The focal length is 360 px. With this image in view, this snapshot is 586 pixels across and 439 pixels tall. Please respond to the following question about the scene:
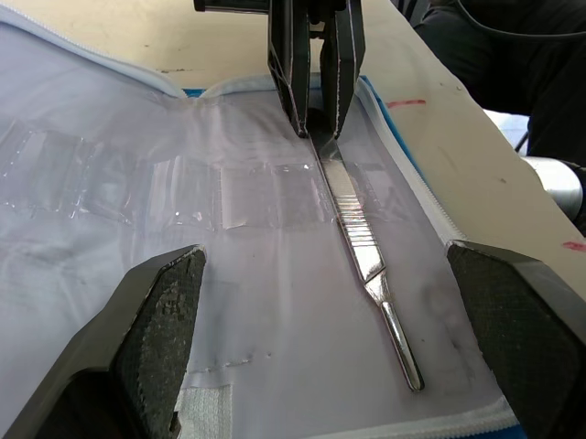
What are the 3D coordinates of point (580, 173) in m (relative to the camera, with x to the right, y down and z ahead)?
(0.232, -0.036, 0.286)

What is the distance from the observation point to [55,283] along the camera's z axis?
9.0cm

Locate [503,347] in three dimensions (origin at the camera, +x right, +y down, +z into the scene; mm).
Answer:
(43, 27, 74)

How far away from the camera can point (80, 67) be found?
0.151 meters

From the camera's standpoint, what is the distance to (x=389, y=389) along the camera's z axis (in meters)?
0.080

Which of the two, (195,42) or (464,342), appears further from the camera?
(195,42)

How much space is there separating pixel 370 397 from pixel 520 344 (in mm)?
33

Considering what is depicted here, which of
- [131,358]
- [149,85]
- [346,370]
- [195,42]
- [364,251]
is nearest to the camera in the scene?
[131,358]

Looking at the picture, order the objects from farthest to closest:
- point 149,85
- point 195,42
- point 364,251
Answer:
1. point 195,42
2. point 149,85
3. point 364,251

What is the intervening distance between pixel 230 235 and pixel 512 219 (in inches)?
3.56

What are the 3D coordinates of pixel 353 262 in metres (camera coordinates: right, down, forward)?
(0.017, 0.013, 0.103)

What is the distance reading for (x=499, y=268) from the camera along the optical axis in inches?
2.97

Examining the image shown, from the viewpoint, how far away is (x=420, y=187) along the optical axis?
12.4 centimetres

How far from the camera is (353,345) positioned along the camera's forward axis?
0.286 feet

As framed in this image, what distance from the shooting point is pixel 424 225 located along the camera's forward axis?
11.3cm

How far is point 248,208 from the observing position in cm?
11.6

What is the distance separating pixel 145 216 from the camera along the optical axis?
11.0 cm

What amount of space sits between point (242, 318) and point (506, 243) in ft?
0.268

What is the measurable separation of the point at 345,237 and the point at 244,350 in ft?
0.144

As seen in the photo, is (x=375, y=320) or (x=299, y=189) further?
(x=299, y=189)

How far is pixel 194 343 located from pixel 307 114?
9.8cm

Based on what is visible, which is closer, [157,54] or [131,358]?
[131,358]

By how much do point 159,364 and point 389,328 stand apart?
0.178ft
